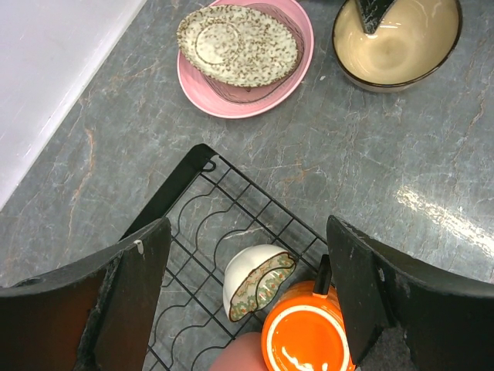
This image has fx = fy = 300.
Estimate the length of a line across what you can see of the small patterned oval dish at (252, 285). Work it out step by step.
Real size ≈ 8.8 cm
Edges: (226, 313), (276, 246)
Apparent size = √((276 − 226)² + (313 − 246)²) = 84 px
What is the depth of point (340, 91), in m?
0.401
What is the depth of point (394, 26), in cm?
37.1
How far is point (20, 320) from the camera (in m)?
0.053
